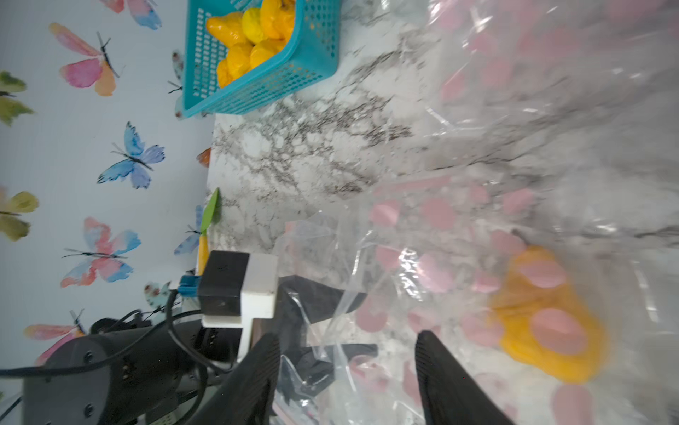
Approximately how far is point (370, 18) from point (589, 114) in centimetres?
26.9

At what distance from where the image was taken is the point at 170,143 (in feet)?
1.954

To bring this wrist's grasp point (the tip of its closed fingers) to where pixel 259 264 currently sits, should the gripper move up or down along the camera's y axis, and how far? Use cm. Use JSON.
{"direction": "up", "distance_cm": 1.9}

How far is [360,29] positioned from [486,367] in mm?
403

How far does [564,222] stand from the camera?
19.4 centimetres

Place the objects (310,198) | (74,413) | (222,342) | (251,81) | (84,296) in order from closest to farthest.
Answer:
1. (74,413)
2. (222,342)
3. (251,81)
4. (310,198)
5. (84,296)

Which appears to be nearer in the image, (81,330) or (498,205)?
(498,205)

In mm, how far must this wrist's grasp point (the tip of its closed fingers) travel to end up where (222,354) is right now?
158

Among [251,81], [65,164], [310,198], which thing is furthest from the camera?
[65,164]

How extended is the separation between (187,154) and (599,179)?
0.760 metres

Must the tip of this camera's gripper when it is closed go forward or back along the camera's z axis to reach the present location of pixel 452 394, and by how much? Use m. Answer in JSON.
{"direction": "back", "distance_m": 0.025}

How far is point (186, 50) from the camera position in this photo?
463 mm

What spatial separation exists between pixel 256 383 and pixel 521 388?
9.48 inches

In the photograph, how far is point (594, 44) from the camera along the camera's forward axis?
18.7 cm

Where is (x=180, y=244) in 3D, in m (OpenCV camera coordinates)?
(-0.443, 0.086, 0.653)

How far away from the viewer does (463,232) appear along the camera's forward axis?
240 mm

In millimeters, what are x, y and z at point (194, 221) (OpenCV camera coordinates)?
(-412, 28, 668)

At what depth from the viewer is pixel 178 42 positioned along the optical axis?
57.1cm

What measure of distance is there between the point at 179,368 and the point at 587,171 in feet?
1.102

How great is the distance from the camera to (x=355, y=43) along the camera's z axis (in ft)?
1.099

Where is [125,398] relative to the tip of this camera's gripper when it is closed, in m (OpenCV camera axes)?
(-0.121, 0.047, 0.037)

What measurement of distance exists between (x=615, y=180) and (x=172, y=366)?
34.2 centimetres

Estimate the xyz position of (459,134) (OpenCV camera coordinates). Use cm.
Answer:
(12.3, -7.4, 24.6)

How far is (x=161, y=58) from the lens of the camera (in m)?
0.553

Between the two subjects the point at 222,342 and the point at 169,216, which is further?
the point at 169,216

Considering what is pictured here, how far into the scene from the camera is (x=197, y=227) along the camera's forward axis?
2.219 feet

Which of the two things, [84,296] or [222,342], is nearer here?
[222,342]
